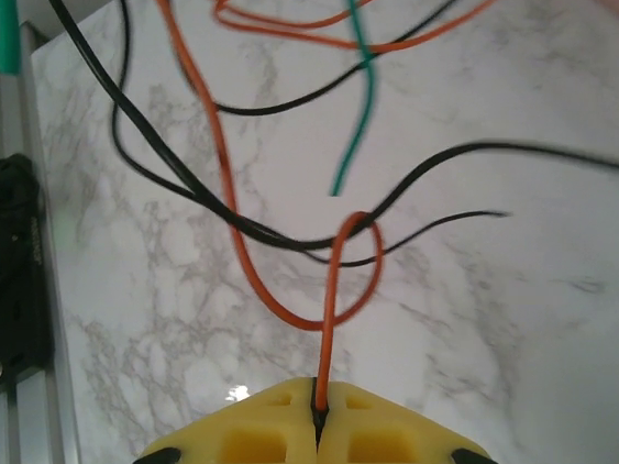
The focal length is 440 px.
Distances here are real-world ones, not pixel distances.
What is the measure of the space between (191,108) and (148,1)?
6.69 inches

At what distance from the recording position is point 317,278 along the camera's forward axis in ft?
0.784

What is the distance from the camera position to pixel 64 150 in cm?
36.6

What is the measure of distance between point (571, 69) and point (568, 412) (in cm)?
18.5

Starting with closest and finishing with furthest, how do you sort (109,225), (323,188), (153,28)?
(323,188) → (109,225) → (153,28)

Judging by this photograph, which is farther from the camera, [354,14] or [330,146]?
[354,14]

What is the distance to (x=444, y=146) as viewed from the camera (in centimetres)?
24.8

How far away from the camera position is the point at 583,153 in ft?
0.723

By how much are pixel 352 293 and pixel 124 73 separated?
11.74 inches

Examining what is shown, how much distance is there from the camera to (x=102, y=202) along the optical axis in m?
0.323

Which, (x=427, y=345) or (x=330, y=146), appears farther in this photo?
(x=330, y=146)

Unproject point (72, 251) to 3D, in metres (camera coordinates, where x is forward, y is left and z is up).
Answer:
(0.312, 0.170, -0.014)

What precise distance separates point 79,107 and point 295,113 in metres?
0.215

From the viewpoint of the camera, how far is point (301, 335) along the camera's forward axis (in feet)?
0.748

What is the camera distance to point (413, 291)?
0.717 feet

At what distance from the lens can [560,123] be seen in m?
0.231

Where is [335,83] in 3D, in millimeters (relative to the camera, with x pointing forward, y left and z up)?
(298, -18, 102)

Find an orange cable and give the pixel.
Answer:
[325,333]
